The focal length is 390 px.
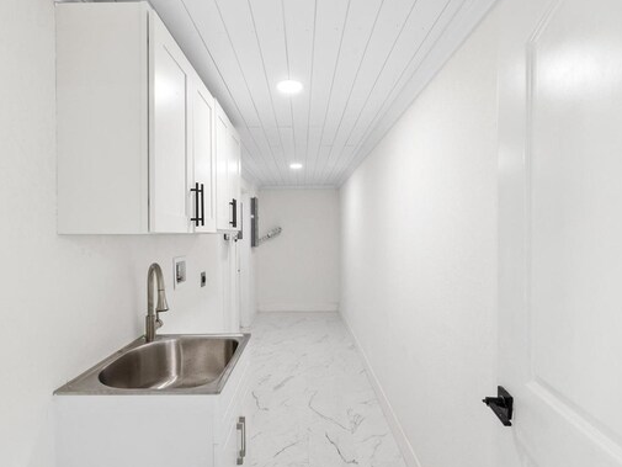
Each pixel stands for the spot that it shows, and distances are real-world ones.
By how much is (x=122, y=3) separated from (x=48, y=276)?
901 mm

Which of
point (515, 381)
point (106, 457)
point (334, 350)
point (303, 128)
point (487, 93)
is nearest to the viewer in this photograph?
point (515, 381)

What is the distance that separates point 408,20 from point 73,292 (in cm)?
157

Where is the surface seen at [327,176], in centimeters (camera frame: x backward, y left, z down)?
(-547, -22, -80)

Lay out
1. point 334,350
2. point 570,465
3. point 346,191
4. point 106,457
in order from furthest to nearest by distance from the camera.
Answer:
point 346,191, point 334,350, point 106,457, point 570,465

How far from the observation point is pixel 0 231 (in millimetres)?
978

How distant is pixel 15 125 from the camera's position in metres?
1.04

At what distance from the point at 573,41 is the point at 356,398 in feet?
10.0

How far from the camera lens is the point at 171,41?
4.52 feet

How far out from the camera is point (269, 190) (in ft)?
21.7

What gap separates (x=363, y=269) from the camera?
4209mm

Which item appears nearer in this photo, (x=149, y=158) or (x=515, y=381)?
(x=515, y=381)

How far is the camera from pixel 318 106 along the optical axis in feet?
8.12

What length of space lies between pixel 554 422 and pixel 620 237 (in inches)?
16.4

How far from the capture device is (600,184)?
695 mm

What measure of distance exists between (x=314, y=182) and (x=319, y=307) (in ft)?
7.13

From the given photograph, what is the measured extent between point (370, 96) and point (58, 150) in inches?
67.3

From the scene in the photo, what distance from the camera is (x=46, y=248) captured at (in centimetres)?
115

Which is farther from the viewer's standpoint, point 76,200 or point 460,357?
point 460,357

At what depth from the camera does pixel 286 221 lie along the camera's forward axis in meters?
6.65

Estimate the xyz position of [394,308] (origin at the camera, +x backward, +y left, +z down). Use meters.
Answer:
(-2.85, -0.61, 0.55)

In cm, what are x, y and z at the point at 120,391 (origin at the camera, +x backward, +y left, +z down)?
(-121, 61, 50)
